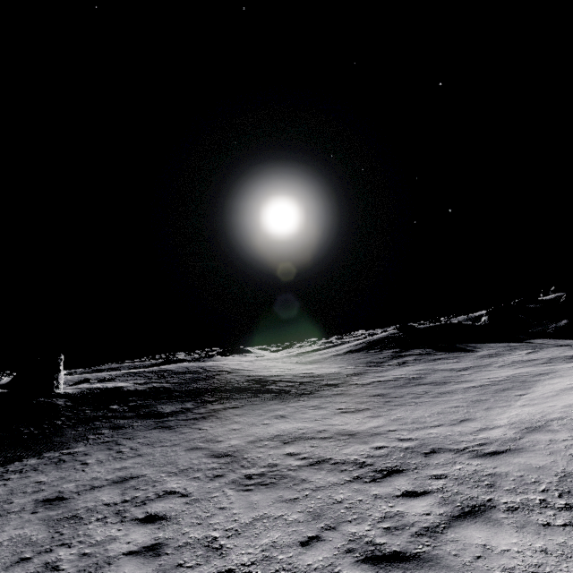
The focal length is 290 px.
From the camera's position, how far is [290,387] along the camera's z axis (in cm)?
1889

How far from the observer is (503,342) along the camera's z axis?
26.5 meters

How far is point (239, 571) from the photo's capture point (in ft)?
14.9

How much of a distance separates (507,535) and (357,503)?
8.35 feet

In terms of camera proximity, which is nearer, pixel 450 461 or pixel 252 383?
pixel 450 461

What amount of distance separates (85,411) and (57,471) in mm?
8352

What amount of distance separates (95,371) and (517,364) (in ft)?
171

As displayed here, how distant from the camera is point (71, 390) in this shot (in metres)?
21.3

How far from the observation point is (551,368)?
14.1 m

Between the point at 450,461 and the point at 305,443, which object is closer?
the point at 450,461

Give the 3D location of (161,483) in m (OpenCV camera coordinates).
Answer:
(-3.57, 5.65, 8.20)

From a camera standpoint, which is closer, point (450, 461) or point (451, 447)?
point (450, 461)

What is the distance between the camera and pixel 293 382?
2006 cm

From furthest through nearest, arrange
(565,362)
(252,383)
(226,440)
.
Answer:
(252,383) > (565,362) > (226,440)

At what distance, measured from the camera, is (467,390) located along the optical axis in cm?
1274

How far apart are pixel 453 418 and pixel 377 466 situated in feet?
13.4

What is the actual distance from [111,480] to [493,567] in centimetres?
994

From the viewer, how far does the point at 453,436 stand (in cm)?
827

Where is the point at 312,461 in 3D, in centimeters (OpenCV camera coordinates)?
(73, 504, 825)

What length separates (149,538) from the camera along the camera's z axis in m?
5.80

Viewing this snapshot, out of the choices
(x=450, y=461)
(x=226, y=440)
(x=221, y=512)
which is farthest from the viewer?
(x=226, y=440)

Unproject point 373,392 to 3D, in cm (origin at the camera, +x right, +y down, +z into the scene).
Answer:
(465, 566, 1527)

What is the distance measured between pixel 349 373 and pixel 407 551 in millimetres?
17752
